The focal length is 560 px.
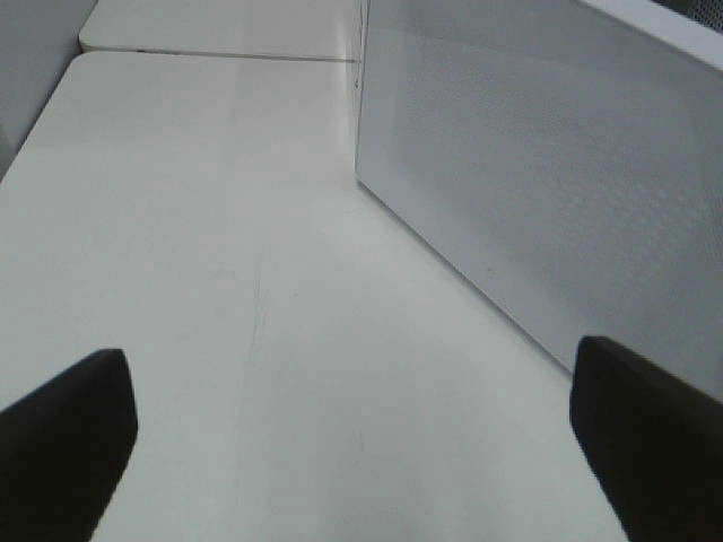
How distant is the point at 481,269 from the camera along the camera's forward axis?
45.6cm

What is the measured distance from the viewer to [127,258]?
483mm

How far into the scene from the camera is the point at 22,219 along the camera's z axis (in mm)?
507

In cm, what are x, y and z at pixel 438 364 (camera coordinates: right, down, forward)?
(6.1, 9.0, 42.8)

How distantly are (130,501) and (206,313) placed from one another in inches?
5.70

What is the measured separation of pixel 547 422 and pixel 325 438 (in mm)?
158

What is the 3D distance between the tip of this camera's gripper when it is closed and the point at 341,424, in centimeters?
28.7

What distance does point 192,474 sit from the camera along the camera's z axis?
0.364 m

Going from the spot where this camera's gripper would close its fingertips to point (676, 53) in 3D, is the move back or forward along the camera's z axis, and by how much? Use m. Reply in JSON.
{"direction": "forward", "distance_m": 0.141}

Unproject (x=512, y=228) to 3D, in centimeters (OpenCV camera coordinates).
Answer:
(11.1, -1.3, 40.5)

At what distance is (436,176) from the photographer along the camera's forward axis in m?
0.451

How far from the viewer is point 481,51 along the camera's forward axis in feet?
1.178

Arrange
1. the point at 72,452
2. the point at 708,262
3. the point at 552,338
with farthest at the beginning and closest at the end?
the point at 552,338, the point at 708,262, the point at 72,452

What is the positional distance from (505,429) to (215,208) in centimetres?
32.0

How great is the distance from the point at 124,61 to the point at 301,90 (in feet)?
0.730

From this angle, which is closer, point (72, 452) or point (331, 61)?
point (72, 452)

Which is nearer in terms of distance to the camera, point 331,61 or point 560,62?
point 560,62

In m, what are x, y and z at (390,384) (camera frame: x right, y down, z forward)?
(0.023, 0.103, 0.414)

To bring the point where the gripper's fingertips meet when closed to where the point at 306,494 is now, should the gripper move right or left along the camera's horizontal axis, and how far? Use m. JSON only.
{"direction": "left", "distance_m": 0.034}

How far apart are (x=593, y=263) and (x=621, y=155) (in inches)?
3.06

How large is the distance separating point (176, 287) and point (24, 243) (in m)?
0.146

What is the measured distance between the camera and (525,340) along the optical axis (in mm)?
446

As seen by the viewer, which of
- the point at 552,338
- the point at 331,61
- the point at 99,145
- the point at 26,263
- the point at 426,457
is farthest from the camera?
the point at 331,61

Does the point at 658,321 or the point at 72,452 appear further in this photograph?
the point at 658,321

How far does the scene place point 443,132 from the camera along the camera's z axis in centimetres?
42.2

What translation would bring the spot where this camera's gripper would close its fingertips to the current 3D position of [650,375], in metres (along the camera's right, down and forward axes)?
(0.052, -0.009, -0.021)

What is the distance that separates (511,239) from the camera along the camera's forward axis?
41.1 centimetres
